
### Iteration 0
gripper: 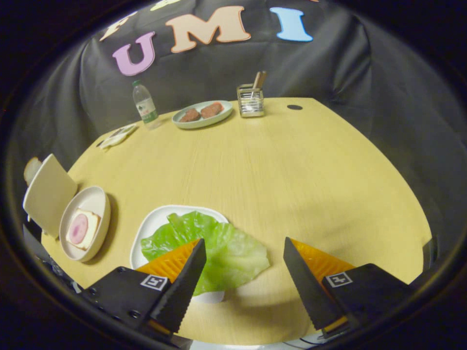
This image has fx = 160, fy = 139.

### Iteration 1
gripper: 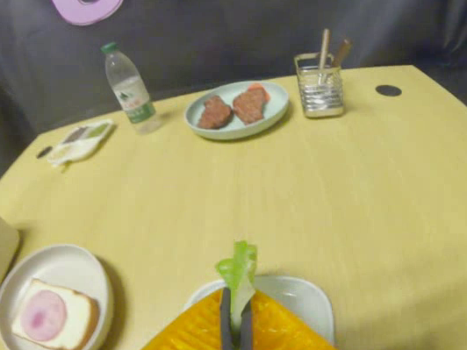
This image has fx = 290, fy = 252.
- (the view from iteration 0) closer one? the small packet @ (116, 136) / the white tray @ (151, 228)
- That's the white tray.
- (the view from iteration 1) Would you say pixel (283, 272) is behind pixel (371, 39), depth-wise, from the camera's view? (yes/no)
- No.
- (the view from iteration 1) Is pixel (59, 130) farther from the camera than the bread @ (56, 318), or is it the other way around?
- Pixel (59, 130), I'd say.
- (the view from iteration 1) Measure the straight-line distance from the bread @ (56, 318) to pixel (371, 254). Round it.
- I get 38 centimeters.
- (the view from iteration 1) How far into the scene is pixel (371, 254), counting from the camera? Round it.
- Close to 28 centimeters.
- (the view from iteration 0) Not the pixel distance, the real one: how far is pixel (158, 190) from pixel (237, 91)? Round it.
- The distance is about 42 centimeters.
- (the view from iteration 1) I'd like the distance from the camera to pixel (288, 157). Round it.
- Maybe 45 centimeters.
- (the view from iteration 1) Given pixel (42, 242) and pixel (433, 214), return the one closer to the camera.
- Pixel (433, 214) is closer to the camera.
